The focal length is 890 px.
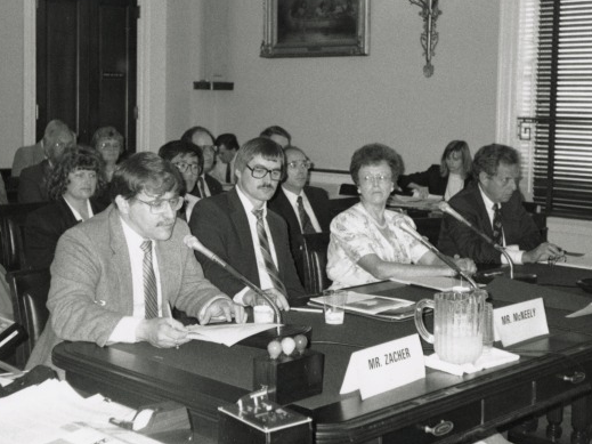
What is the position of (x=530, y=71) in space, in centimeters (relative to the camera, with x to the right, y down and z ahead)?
(185, -119, 710)

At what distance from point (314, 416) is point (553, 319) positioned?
3.81 feet

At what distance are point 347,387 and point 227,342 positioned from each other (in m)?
0.41

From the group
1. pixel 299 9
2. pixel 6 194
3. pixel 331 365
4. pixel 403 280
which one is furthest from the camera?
pixel 299 9

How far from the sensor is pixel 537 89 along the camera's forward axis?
278 inches

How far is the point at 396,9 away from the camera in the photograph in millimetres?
7653

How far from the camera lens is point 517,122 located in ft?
23.5

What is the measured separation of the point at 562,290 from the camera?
10.2ft

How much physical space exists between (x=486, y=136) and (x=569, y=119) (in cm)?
68

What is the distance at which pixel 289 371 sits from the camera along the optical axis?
1.84 metres

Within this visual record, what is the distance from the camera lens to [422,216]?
5.62 m

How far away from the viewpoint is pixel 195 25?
8879 mm

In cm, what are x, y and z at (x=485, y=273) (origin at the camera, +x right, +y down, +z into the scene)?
(71, 19, 341)

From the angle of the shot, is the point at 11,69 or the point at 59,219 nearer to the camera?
the point at 59,219

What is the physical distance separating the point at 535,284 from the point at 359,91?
502 cm

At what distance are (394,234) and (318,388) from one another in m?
1.74

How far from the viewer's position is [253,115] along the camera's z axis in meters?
8.80

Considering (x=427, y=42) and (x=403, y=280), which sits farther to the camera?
(x=427, y=42)

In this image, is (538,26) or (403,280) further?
(538,26)

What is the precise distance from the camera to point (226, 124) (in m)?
9.01

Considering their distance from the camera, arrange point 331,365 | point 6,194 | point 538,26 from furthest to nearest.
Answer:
point 538,26 > point 6,194 > point 331,365

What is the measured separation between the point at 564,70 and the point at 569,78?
0.08 metres

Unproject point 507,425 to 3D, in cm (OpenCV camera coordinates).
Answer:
(56, 54, 242)
